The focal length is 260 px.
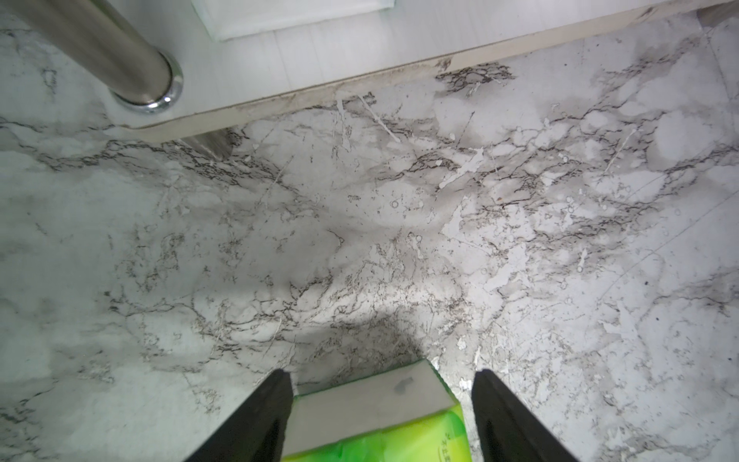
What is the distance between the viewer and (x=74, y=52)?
8.8 cm

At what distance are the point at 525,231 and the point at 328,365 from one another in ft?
0.587

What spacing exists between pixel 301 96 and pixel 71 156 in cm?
16.6

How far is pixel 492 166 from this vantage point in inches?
8.12

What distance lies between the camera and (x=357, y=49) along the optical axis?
13.1cm

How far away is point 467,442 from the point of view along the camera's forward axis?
136 millimetres

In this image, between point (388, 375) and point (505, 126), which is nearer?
point (388, 375)

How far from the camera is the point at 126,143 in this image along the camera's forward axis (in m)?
0.172

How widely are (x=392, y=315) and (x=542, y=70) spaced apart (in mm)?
225

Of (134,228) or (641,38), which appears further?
(641,38)

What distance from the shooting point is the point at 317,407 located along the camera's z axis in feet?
0.514

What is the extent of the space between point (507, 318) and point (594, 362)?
8.3 cm

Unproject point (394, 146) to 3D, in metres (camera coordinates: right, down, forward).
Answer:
(0.014, -0.063, 0.197)

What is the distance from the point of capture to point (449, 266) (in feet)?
0.647

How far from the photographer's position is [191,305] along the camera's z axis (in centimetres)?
17.3

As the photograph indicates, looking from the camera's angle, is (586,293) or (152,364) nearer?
(152,364)

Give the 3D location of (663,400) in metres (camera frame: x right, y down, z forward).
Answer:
(0.241, 0.130, 0.216)
